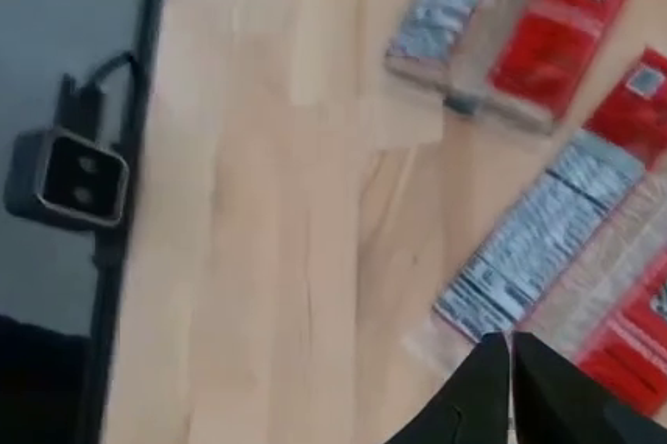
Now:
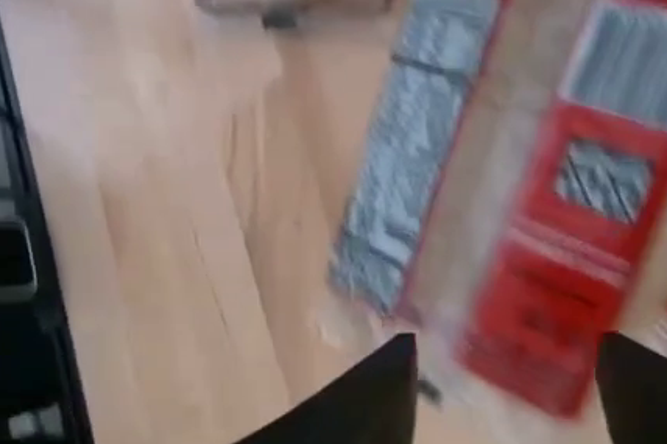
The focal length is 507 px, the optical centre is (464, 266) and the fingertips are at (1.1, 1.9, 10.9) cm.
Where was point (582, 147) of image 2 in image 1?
out of view
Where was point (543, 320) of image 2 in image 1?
[617, 390]
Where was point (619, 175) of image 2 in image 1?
out of view
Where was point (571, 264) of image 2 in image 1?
[647, 357]
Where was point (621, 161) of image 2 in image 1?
out of view
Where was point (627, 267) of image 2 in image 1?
out of view
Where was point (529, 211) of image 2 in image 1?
[628, 312]
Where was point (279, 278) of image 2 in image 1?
[382, 296]
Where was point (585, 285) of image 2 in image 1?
[652, 375]
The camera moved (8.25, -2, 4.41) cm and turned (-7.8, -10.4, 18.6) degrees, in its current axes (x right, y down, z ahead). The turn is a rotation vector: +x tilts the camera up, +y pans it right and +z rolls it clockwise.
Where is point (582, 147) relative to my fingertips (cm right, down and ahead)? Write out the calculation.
Same point in image 1: out of view, so can't triangulate
Estimated depth ≈ 14.2 cm
Right of the camera = (x - centre x) · depth / focal length = (582 - 464) · 14.2 / 507 = 3.3 cm
Down from the camera = (y - centre y) · depth / focal length = (147 - 266) · 14.2 / 507 = -3.3 cm
Offset = (right, down, depth) - fingertips = (3.3, -3.3, 14.2) - (1.1, 1.9, 10.9) = (2.2, -5.2, 3.3) cm
Would the fingertips close on that exact spot? no
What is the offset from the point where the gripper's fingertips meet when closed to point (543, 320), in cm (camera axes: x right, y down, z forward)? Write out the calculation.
Same point in image 1: (617, 390)
Lens distortion: small
Corrected for the turn = (617, 390) rotated by (7.8, 10.4, -18.6) degrees = (743, 253)
Parallax in x = 743 - 543 = 200 px
Pixels from centre = 743 - 464 = 279 px
Depth = (focal length · move right - pixels from centre · move ahead) / parallax = (507 · 8.25 - 279 · 4.41) / 200 = (4182.75 - 1230.39) / 200 = 2952.36 / 200 = 14.8 cm
Right of the camera = (x - centre x) · depth / focal length = (543 - 464) · 14.8 / 507 = 2.3 cm
Down from the camera = (y - centre y) · depth / focal length = (320 - 266) · 14.8 / 507 = 1.6 cm
Offset = (right, down, depth) - fingertips = (2.3, 1.6, 14.8) - (1.1, 1.9, 10.9) = (1.2, -0.3, 3.9) cm
Would the fingertips close on that exact spot? no
